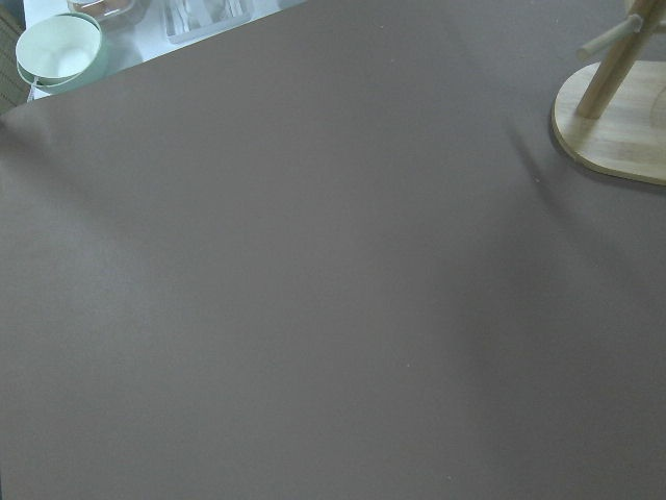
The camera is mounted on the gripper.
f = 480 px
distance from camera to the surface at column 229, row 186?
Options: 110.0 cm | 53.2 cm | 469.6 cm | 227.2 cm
53.2 cm

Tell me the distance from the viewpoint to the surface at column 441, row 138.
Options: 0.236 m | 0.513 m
0.513 m

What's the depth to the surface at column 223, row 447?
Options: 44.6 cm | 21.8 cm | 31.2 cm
44.6 cm

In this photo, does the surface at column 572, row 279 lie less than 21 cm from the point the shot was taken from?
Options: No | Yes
No

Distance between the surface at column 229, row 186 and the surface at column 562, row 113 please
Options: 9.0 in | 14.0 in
14.0 in

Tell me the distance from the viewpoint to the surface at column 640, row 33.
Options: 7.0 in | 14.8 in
14.8 in

